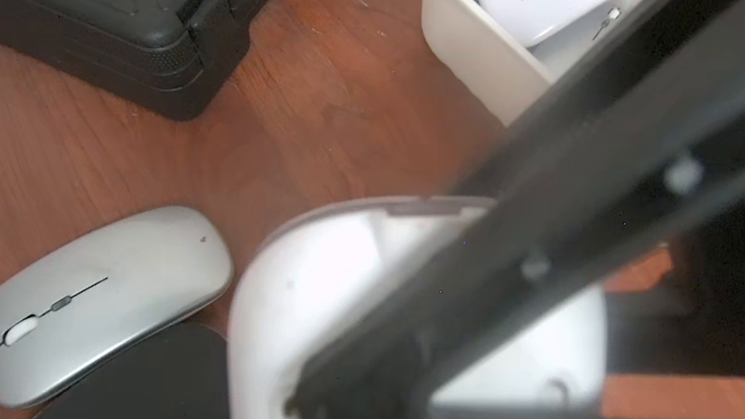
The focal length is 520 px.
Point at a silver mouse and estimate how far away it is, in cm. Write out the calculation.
Location: (147, 268)
Edges: (63, 246), (122, 346)
Apparent span = sqrt((122 - 63)^2 + (346 - 246)^2) = 116 px
Actual span ≈ 5.4 cm
Distance = focal length * actual span / apparent span = 520 * 5.4 / 116 = 24.2 cm
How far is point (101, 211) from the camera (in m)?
0.273
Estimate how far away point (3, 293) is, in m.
0.230
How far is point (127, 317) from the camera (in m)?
0.230
